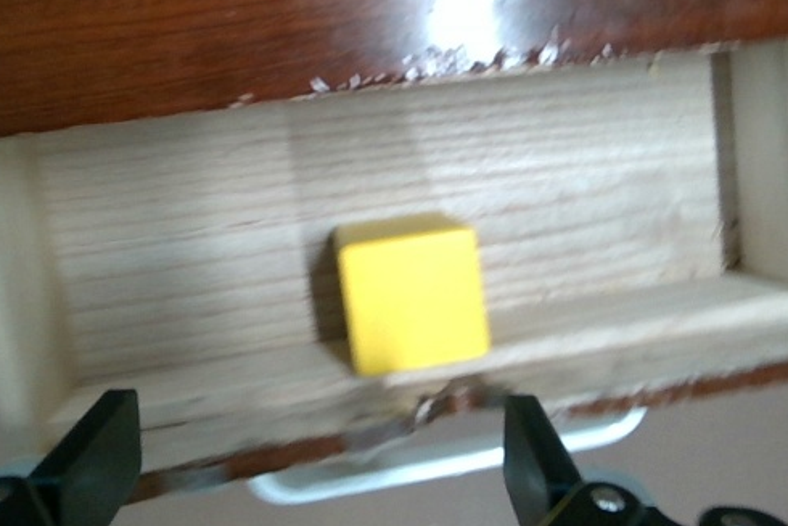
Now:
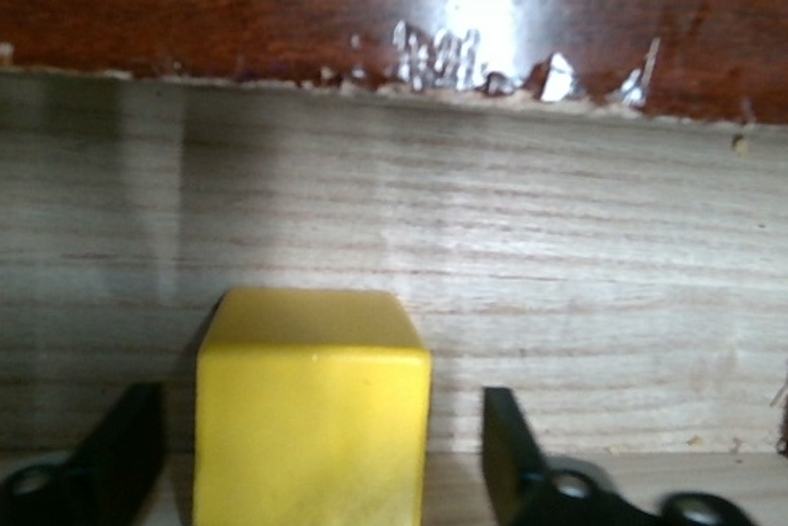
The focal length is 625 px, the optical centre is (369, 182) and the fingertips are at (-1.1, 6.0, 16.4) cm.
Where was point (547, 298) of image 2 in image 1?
[543, 195]
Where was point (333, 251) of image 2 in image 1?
[397, 191]
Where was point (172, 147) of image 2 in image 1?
[283, 142]
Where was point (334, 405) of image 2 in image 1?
[423, 269]
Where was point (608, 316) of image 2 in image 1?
[587, 199]
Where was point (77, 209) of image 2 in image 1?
[232, 195]
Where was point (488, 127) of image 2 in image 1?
[481, 90]
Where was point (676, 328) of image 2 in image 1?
[635, 200]
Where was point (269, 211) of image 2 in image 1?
[351, 172]
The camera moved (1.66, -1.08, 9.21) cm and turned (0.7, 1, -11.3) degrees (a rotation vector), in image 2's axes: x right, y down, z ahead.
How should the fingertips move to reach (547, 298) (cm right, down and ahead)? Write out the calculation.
In image 1: (543, 195)
Lens distortion: small
Corrected for the turn = (543, 195) rotated by (-0.7, -1, 11.3) degrees = (525, 235)
Parallax in y = 235 − 298 = -63 px
Pixels from centre = 235 − 182 = 53 px
Depth = (focal length × move down − pixels from centre × move ahead) / parallax = (625 × (-1.08) − 53 × 9.21) / (-63) = (-675 − 488.13) / (-63) = -1163.13 / (-63) = 18.5 cm
Right of the camera = (x − centre x) × depth / focal length = (547 − 369) × 18.5 / 625 = 5.3 cm
Down from the camera = (y − centre y) × depth / focal length = (298 − 182) × 18.5 / 625 = 3.4 cm
From the fingertips = (right, down, depth) − fingertips = (5.3, 3.4, 18.5) − (-1.1, 6.0, 16.4) = (6.4, -2.6, 2.1) cm
Would closing now pinch that exact spot? no
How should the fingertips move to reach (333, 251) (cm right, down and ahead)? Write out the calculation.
In image 1: (397, 191)
Lens distortion: small
Corrected for the turn = (397, 191) rotated by (-0.7, -1, 11.3) degrees = (383, 203)
Parallax in x = 383 − 333 = 50 px
Pixels from centre = 383 − 369 = 14 px
Depth = (focal length × move right − pixels from centre × move ahead) / parallax = (625 × 1.66 − 14 × 9.21) / 50 = (1037.5 − 128.94) / 50 = 908.56 / 50 = 18.2 cm
Right of the camera = (x − centre x) × depth / focal length = (333 − 369) × 18.2 / 625 = -1.0 cm
Down from the camera = (y − centre y) × depth / focal length = (251 − 182) × 18.2 / 625 = 2.0 cm
From the fingertips = (right, down, depth) − fingertips = (-1.0, 2.0, 18.2) − (-1.1, 6.0, 16.4) = (0.1, -4.0, 1.8) cm
Would closing now pinch that exact spot? no
